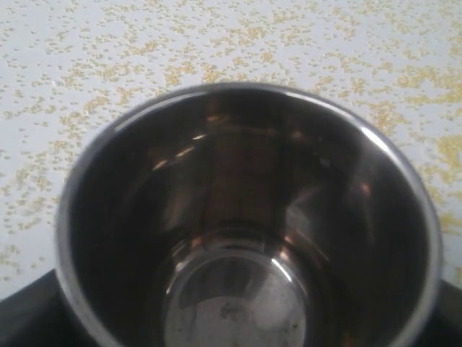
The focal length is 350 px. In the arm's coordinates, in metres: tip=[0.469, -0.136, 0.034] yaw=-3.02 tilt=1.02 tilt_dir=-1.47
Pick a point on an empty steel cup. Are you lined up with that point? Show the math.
Empty steel cup: at (246, 217)
Where the gripper would land if lowered straight down: (232, 271)
Offset right in the picture ≈ 0.005 m
Offset up in the picture ≈ 0.016 m
Picture right, in the arm's axes = (cos(yaw), sin(yaw)) = (cos(-3.02), sin(-3.02)) = (-0.993, -0.121)
Picture up, in the arm's axes = (-sin(yaw), cos(yaw)) = (0.121, -0.993)
Move = offset right × picture right + offset up × picture up = 0.005 × (-0.993, -0.121) + 0.016 × (0.121, -0.993) = (-0.003, -0.016) m
New position = tip + move = (0.469, -0.136) + (-0.003, -0.016) = (0.466, -0.152) m
Length of the move = √((-0.003)² + (-0.016)²) = 0.016 m
Lined up (within 0.02 m)? 0.016 < 0.02, so yes
